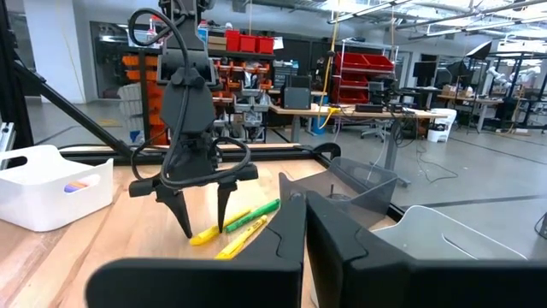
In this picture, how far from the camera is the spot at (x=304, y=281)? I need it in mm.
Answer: 349mm
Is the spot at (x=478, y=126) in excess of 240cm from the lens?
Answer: Yep
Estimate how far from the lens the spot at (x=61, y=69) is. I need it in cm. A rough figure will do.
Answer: 443cm
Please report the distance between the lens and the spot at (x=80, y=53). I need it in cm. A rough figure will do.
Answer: 452cm
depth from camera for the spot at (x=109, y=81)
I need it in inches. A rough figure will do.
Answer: 187in
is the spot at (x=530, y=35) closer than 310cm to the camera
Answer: Nope
